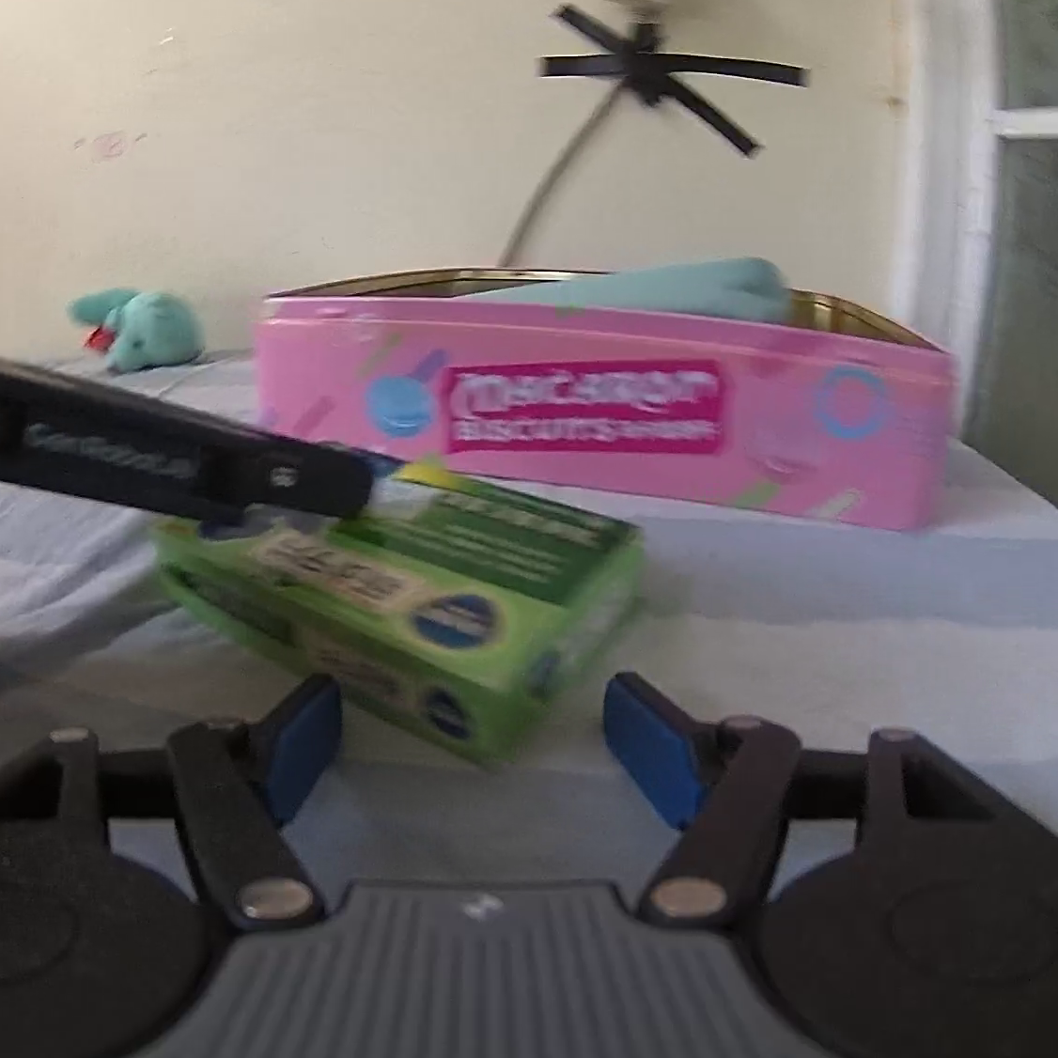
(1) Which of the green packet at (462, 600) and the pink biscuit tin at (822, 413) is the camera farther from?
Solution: the pink biscuit tin
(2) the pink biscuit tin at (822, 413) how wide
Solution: 70 millimeters
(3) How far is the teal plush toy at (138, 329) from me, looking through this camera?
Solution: 500 millimeters
